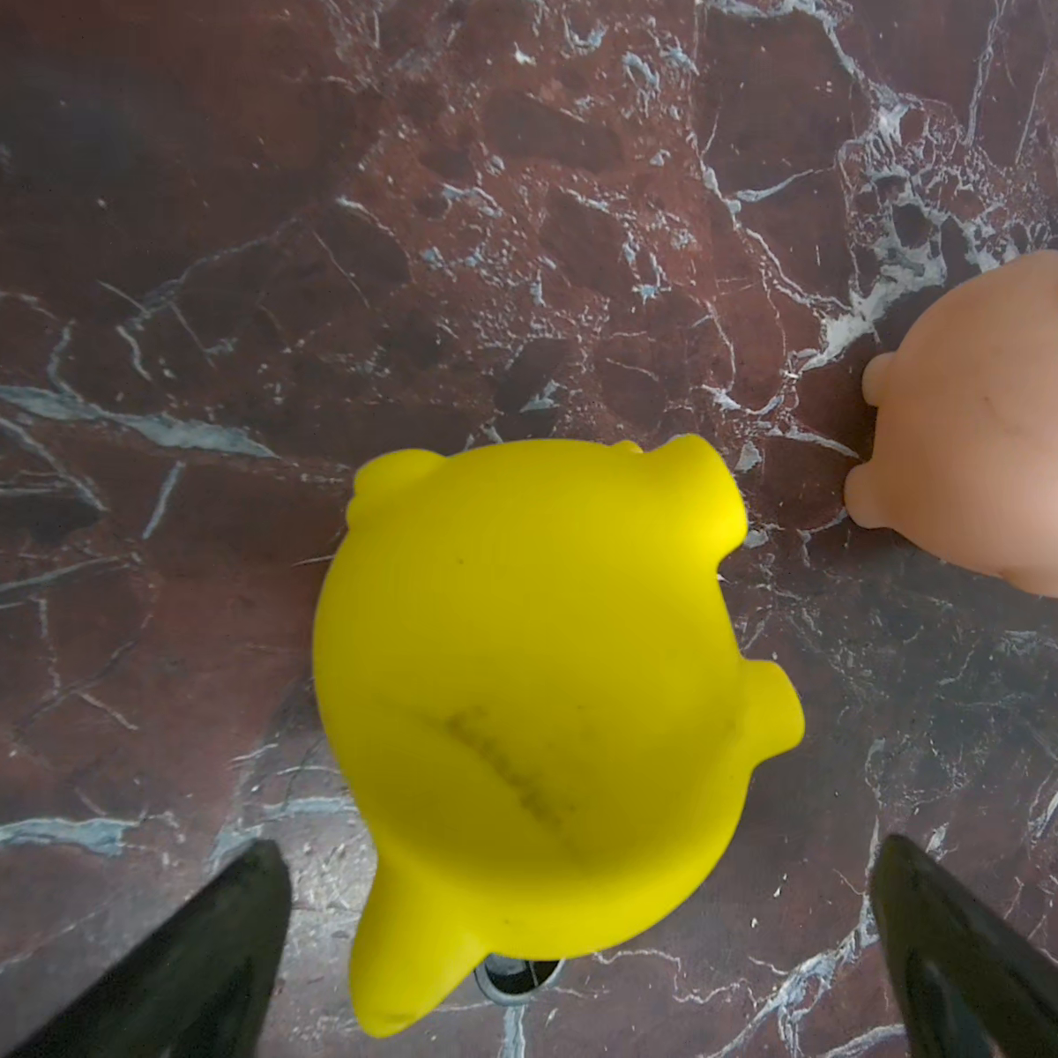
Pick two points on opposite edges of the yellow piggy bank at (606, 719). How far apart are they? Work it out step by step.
True size ≈ 9.9 cm
Opposite edges: (333, 751), (797, 698)
Size in pixels = √((797 − 333)² + (751 − 698)²) = 467 px
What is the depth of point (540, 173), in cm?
21.1
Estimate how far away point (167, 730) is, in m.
0.164
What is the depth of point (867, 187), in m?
0.277
